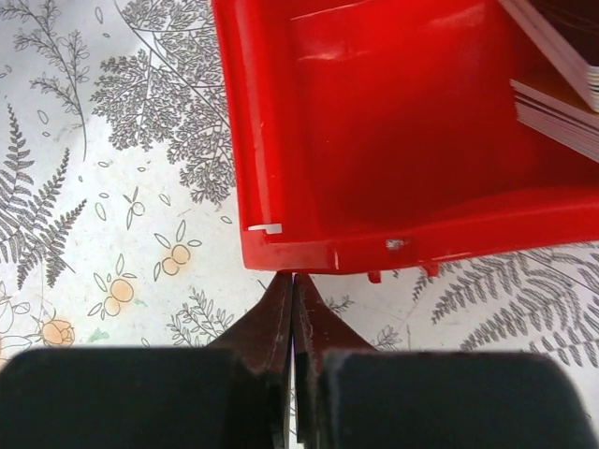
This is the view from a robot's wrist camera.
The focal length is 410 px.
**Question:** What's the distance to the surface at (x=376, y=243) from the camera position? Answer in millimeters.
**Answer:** 102 mm

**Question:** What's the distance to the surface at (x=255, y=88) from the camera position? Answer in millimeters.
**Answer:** 142 mm

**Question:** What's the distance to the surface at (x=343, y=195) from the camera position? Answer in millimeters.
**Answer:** 177 mm

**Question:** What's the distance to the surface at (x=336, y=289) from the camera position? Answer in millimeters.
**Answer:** 181 mm

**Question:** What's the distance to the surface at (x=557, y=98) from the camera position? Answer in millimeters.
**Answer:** 133 mm

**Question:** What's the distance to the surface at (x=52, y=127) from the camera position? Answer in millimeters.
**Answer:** 206 mm

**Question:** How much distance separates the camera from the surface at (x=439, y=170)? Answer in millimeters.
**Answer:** 171 mm

